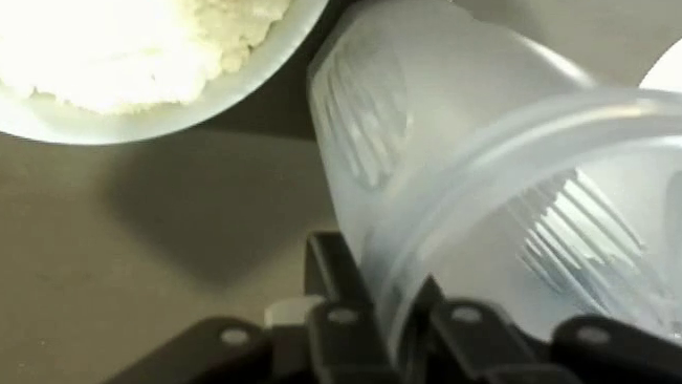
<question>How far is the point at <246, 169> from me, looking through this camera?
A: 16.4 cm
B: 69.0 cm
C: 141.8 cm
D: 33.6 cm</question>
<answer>D</answer>
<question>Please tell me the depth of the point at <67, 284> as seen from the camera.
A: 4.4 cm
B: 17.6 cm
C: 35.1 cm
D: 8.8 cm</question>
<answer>C</answer>
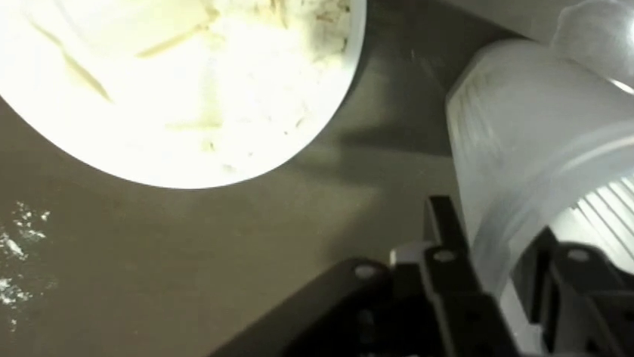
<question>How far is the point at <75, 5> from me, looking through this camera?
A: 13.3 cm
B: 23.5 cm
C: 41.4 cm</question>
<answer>B</answer>
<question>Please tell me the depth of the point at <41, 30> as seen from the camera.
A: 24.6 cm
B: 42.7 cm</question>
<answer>A</answer>
